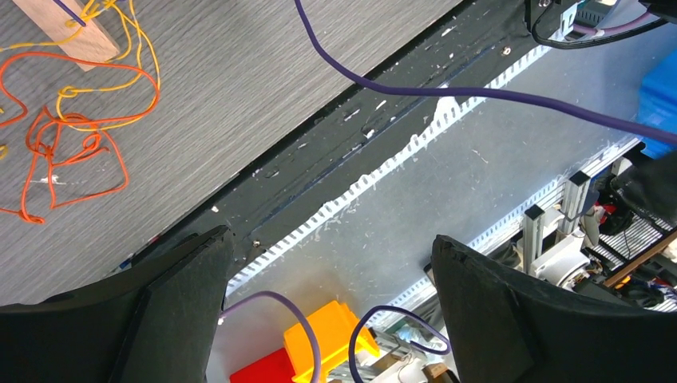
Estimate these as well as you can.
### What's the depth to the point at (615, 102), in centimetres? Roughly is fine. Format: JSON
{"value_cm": 59}

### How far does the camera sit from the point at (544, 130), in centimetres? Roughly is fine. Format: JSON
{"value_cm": 54}

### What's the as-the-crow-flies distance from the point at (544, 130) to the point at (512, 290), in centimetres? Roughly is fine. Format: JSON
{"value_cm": 55}

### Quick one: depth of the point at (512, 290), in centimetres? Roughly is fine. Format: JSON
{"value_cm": 8}

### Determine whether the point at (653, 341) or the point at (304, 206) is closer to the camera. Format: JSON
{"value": "point at (653, 341)"}

